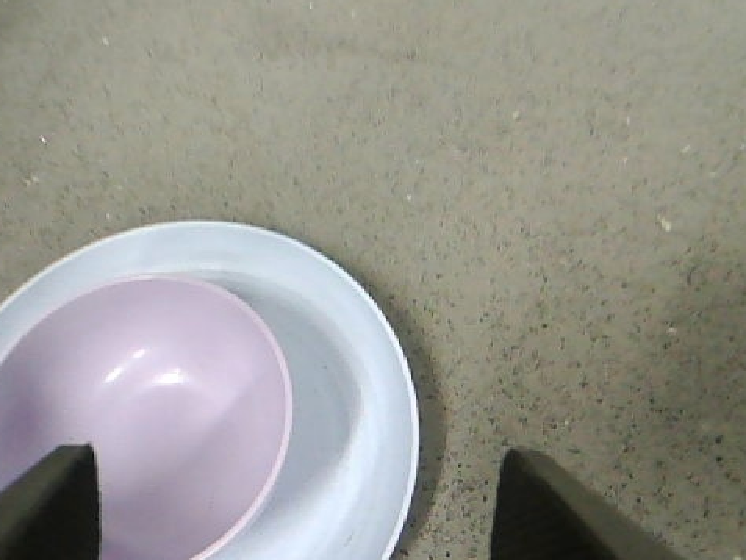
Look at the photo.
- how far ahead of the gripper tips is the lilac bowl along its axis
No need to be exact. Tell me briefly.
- It's 235 mm.
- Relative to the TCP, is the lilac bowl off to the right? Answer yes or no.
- no
